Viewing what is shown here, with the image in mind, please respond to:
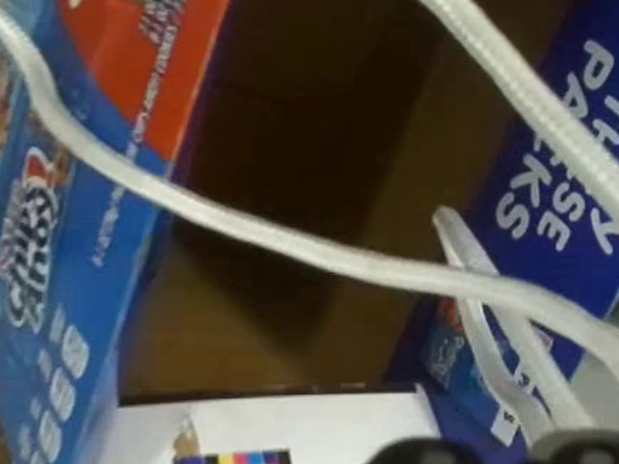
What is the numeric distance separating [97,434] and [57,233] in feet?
0.191

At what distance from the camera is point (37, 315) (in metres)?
0.325

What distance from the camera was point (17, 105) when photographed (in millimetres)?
370

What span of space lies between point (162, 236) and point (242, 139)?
9.64 inches

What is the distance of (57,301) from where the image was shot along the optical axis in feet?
1.031

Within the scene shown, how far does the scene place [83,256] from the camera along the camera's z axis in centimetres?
30.0

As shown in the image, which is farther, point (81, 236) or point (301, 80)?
point (301, 80)

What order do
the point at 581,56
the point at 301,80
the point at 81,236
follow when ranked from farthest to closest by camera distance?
the point at 301,80 → the point at 581,56 → the point at 81,236

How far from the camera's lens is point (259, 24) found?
0.491 metres

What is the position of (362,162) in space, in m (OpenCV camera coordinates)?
(0.027, -0.034, 0.519)

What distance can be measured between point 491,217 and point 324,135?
0.485 ft

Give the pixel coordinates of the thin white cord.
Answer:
(596, 161)

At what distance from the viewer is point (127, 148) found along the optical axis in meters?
0.279

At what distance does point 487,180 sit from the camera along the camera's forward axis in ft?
1.313

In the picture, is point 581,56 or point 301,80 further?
point 301,80

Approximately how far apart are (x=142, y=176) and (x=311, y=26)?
0.812 feet

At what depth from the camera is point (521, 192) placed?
37.8 cm

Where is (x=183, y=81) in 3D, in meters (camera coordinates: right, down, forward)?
(-0.028, -0.035, 0.259)
